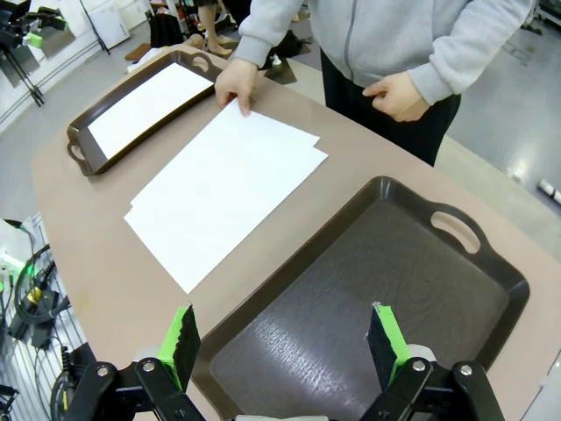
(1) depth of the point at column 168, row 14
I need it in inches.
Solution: Depth: 88.8in.
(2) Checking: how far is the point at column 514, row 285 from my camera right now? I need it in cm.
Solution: About 34.2cm from the camera.
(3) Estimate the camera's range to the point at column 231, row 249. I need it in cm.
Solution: It's roughly 46.0cm from the lens.
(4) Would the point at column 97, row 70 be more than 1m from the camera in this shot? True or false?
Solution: True
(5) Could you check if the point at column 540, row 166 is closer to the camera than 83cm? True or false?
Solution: False
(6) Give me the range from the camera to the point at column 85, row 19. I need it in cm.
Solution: 295.1cm from the camera.
